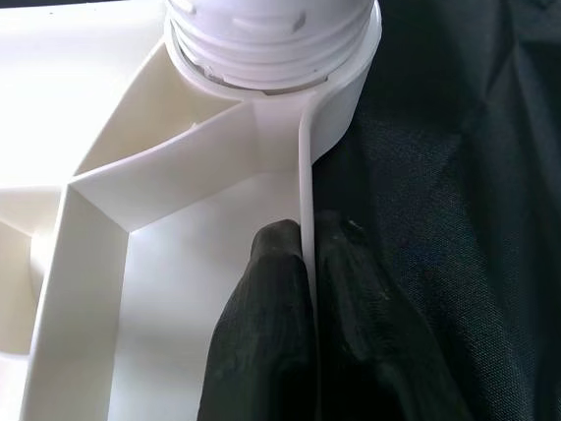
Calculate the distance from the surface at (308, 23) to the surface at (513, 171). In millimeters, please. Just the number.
86
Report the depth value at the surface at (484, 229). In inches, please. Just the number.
4.7
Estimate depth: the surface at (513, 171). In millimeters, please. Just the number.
127
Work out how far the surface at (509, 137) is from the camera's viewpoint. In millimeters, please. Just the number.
134
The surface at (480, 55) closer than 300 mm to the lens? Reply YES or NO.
YES
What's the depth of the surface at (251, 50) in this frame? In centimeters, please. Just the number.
8.6
